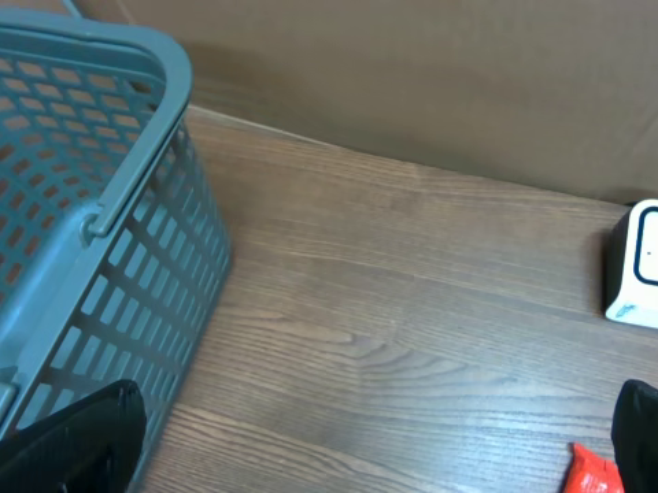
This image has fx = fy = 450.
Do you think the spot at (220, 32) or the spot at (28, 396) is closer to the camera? The spot at (28, 396).
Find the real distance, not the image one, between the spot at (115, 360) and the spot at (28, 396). About 3.9 inches.
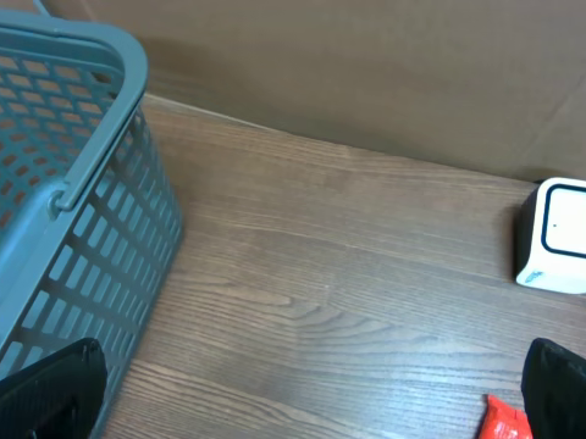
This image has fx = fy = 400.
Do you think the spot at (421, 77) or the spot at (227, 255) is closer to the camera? The spot at (421, 77).
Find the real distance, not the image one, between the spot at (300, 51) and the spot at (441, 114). About 8.0 inches.
